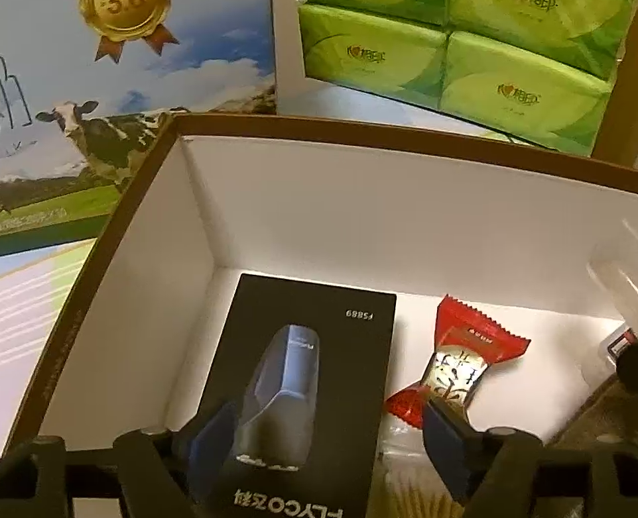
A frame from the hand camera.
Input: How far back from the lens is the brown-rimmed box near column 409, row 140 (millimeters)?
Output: 207 millimeters
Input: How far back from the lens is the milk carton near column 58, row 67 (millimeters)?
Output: 222 millimeters
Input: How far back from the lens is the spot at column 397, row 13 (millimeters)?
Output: 348 millimeters
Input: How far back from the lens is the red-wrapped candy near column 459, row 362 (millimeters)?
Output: 237 millimeters
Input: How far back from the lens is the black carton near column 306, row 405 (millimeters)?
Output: 203 millimeters
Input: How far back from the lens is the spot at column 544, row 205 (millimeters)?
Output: 216 millimeters
